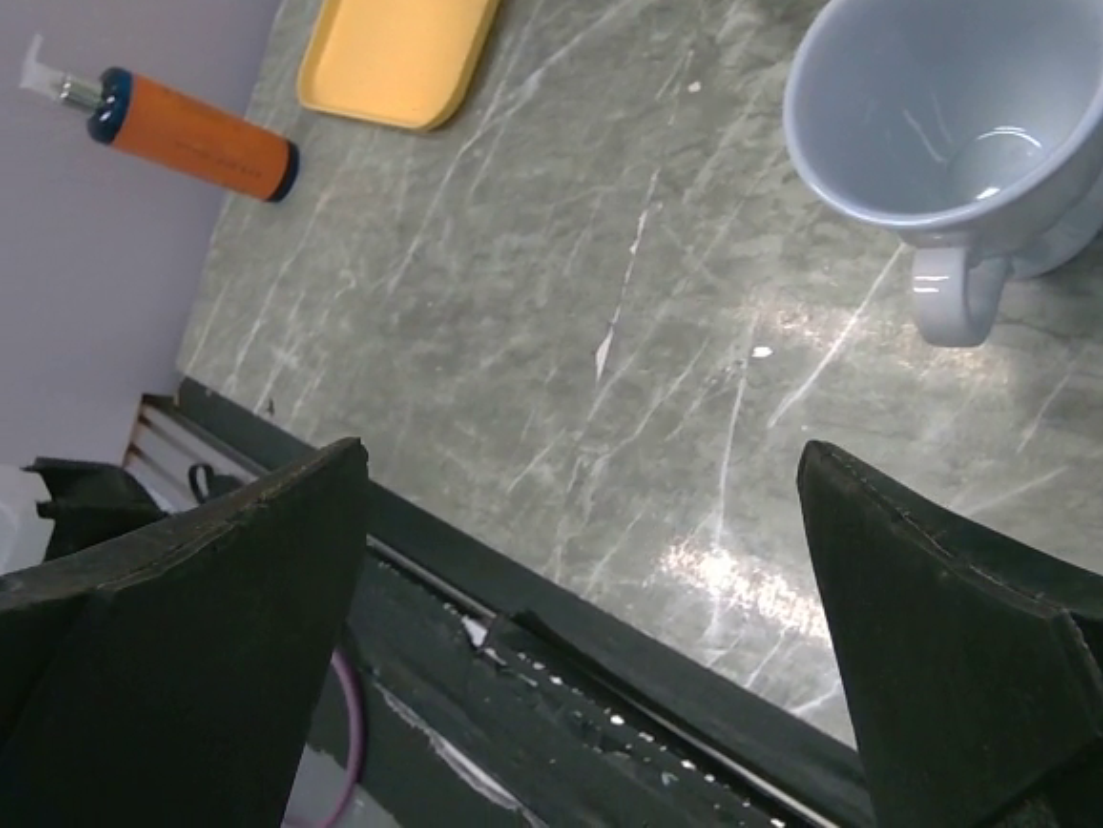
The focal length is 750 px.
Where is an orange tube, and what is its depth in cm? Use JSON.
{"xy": [195, 132], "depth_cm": 55.1}
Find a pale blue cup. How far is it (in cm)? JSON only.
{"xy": [958, 92], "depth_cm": 24.4}
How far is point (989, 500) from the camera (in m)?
0.257
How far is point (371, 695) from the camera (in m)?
0.430
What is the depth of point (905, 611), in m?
0.095
